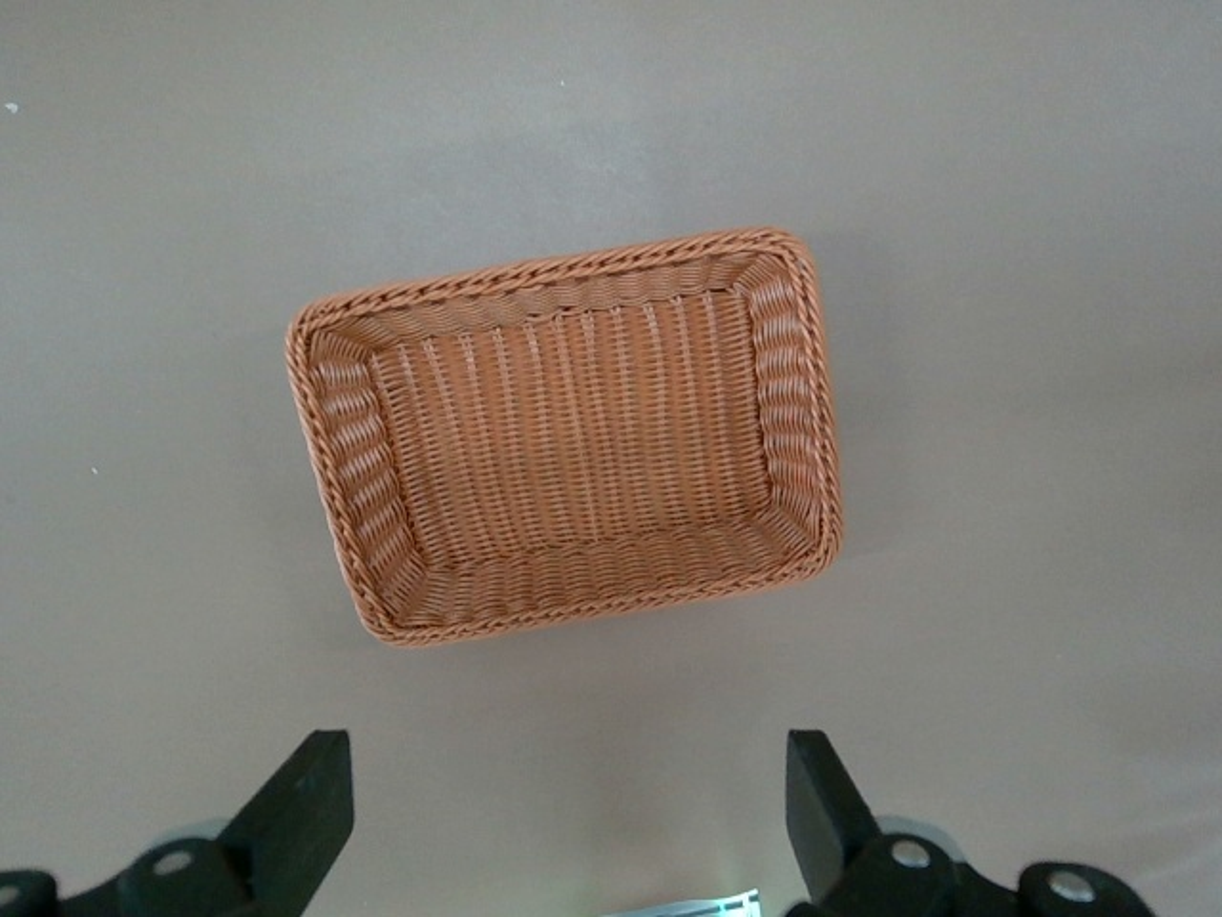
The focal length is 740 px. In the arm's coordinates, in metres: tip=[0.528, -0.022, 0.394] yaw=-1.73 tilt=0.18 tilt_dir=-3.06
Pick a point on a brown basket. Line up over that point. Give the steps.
Brown basket: at (554, 440)
Spot straight below the gripper: (579, 413)
Gap right in the image ≈ -0.018 m
Gap up in the image ≈ -0.020 m
Image right, in the arm's axes = (cos(yaw), sin(yaw)) = (cos(-1.73), sin(-1.73)) = (-0.159, -0.987)
Image up, in the arm's axes = (-sin(yaw), cos(yaw)) = (0.987, -0.159)
Move = gap right × image right + gap up × image up = -0.018 × (-0.159, -0.987) + (-0.020) × (0.987, -0.159) = (-0.017, 0.021) m
Target = tip + move = (0.528, -0.022) + (-0.017, 0.021) = (0.511, -0.001) m
Length of the move = √((-0.017)² + 0.021²) = 0.027 m
Lined up before moving (within 0.02 m)? 0.027 ≥ 0.02, so no
